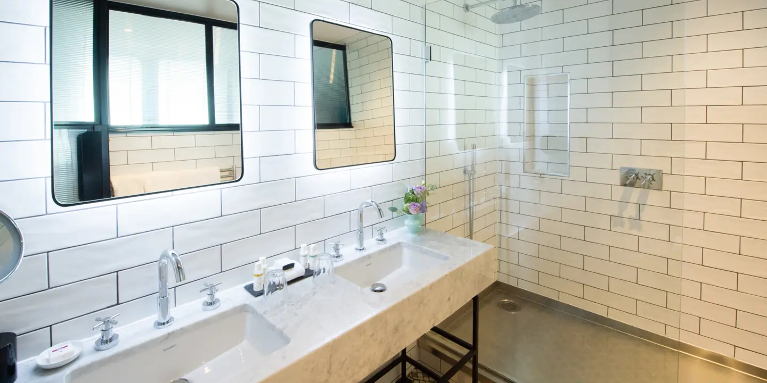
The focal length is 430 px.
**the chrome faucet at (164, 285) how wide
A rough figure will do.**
0.05 m.

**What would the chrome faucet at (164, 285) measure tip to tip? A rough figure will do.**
0.18 m.

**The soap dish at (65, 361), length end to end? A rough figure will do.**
0.09 m.

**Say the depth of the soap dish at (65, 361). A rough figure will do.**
0.83 m.

